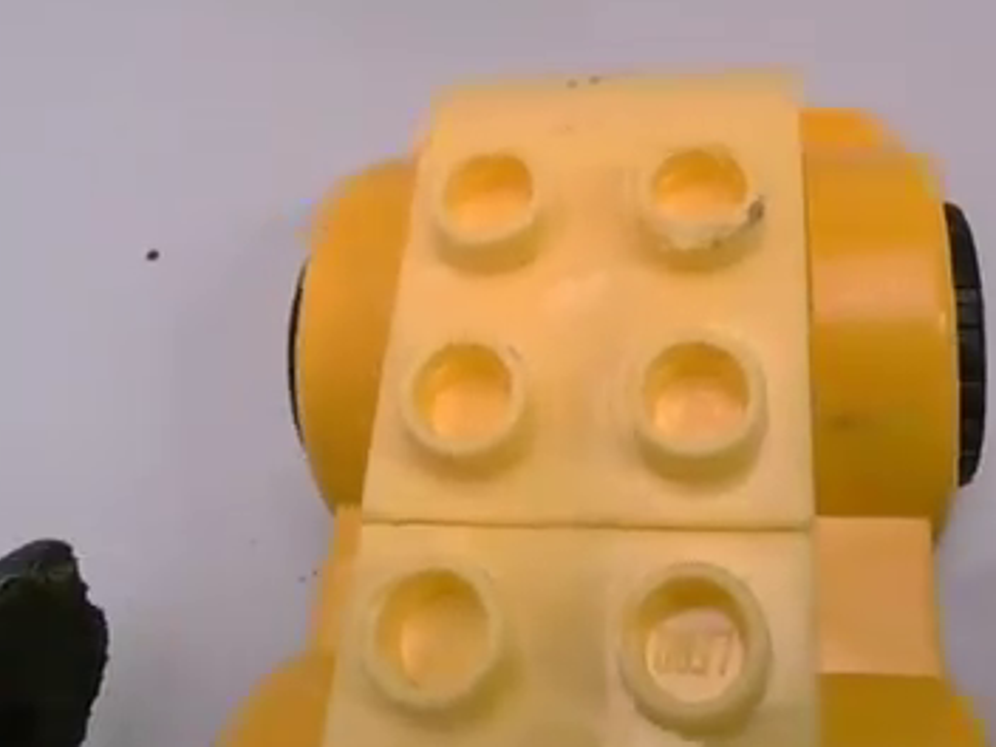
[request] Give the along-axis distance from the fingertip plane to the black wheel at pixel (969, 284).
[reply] 14 millimeters along the approach axis.
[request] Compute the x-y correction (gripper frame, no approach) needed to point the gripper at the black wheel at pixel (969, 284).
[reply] Move 31 millimeters right and 24 millimeters up.
